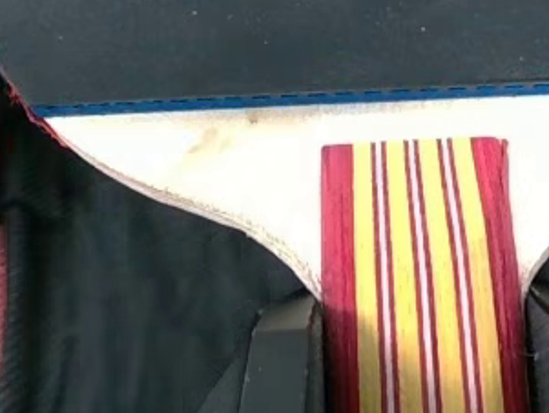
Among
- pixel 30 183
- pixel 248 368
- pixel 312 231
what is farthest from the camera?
pixel 30 183

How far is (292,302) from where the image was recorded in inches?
3.46

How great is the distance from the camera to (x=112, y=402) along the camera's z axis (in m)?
0.114

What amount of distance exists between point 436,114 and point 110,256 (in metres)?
0.062

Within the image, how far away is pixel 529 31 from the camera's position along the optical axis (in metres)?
0.106

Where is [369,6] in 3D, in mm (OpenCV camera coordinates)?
(15, -31, 111)

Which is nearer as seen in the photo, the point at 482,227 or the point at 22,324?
the point at 482,227

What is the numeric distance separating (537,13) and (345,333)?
0.059m

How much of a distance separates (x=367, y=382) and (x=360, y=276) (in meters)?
0.014

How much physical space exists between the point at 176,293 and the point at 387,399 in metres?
0.054

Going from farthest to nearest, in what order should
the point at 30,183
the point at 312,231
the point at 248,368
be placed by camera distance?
the point at 30,183
the point at 312,231
the point at 248,368

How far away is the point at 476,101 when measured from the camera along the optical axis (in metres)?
0.103

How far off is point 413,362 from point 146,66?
6.2 cm

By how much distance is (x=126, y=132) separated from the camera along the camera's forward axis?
0.356ft

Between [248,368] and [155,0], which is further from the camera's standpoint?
[155,0]

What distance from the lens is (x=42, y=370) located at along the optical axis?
0.117 metres

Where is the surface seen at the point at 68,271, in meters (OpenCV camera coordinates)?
(-0.035, 0.011, 0.127)

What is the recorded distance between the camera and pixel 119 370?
0.385 ft

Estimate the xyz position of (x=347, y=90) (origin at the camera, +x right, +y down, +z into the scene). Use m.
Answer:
(0.011, -0.017, 0.107)

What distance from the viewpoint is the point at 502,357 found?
8.0 centimetres

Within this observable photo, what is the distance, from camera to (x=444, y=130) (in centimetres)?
10.1

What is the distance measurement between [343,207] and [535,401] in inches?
1.37
